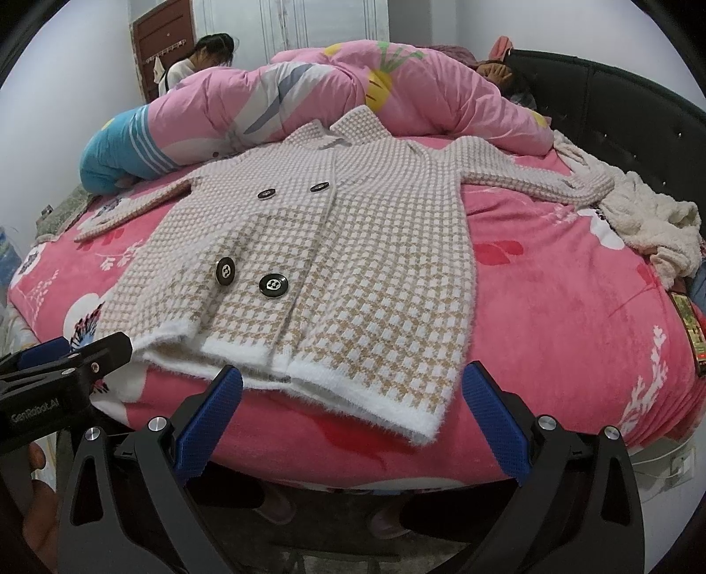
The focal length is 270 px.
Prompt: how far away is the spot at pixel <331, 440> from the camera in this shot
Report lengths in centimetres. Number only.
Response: 18.3

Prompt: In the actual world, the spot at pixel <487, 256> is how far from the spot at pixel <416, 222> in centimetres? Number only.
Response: 9.1

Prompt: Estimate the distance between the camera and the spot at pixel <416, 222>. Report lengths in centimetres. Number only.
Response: 30.1

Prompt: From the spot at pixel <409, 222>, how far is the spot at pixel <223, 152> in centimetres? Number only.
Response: 63.9

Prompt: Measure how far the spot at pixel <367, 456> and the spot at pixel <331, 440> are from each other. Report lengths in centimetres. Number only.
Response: 3.1

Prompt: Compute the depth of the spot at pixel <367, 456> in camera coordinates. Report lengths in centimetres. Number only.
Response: 17.9

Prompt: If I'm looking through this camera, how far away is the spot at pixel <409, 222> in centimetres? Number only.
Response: 29.6

